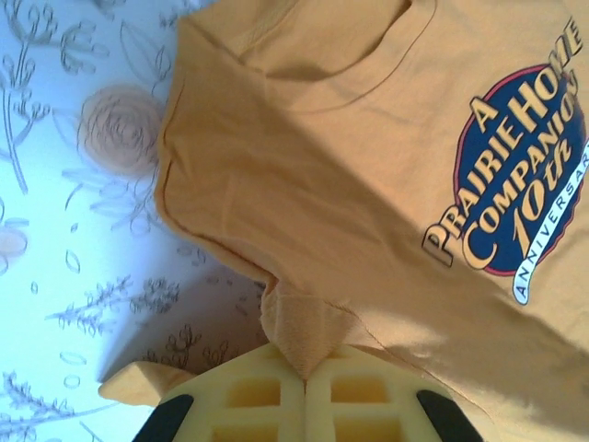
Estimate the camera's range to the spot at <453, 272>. 26.0 cm
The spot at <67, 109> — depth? 14.6 cm
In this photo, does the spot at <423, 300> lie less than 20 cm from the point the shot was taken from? nope
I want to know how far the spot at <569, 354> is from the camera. 34.6 cm
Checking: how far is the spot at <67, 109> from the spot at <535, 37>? 28.6 cm
